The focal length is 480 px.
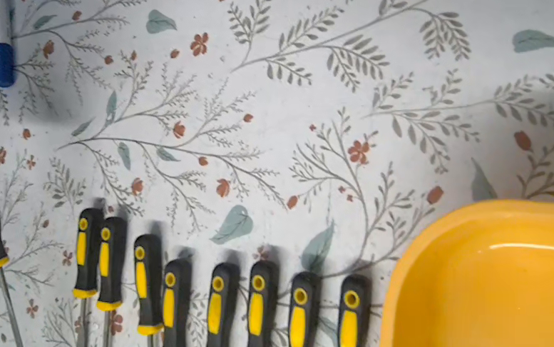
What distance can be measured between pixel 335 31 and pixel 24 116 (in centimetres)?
30.8

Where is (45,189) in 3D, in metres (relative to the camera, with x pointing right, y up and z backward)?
(-0.201, -0.011, -0.415)

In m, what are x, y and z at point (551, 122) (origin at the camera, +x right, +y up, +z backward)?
(0.137, 0.025, -0.241)

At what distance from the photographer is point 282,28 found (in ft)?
1.04

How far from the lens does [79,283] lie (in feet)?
1.22

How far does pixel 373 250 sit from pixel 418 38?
0.12m

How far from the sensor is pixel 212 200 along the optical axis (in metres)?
0.33

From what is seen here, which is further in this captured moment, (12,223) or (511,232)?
(12,223)

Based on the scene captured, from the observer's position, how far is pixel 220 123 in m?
0.34

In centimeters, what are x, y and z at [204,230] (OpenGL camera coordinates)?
(-5.0, -3.4, -33.5)

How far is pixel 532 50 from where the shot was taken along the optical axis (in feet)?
0.81

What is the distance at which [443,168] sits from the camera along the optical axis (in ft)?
0.87

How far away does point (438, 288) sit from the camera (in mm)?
249

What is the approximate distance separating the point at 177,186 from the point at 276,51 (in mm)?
115

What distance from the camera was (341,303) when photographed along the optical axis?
27.3 cm

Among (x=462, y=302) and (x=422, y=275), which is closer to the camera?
(x=422, y=275)

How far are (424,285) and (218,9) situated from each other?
0.742 feet

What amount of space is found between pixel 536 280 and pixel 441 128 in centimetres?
8.3

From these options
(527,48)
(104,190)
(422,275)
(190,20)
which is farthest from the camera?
(104,190)

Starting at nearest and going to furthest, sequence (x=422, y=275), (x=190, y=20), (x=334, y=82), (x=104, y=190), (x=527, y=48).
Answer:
(x=422, y=275) < (x=527, y=48) < (x=334, y=82) < (x=190, y=20) < (x=104, y=190)

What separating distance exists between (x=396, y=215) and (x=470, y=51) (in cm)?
9.4

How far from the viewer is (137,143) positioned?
1.216ft
